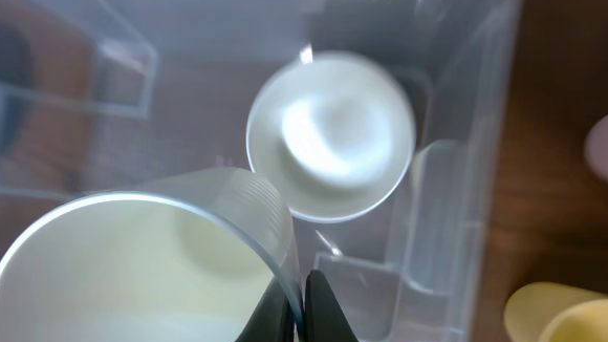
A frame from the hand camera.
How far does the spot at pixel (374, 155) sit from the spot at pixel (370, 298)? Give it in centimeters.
12.3 cm.
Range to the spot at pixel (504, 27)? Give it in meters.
0.172 m.
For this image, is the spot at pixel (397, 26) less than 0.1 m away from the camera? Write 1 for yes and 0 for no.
0
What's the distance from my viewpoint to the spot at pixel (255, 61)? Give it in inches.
12.6 in.
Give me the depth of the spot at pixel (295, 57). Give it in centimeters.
30.6 cm.
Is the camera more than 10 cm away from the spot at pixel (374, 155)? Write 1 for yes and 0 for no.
1
